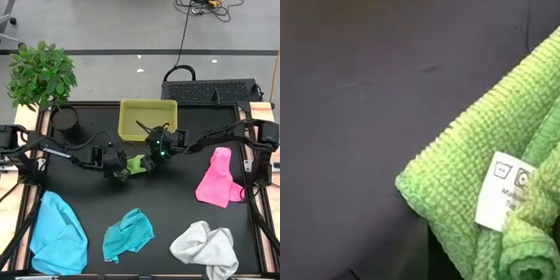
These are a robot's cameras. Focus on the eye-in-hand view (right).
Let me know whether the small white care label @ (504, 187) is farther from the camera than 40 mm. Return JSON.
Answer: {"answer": true}
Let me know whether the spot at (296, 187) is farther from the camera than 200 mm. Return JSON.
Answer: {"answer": false}
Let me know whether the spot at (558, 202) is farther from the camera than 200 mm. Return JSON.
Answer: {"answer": false}
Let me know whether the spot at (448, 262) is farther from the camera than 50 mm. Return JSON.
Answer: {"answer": true}
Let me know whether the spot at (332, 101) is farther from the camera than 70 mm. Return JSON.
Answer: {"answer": true}
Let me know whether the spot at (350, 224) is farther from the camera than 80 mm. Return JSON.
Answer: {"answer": true}
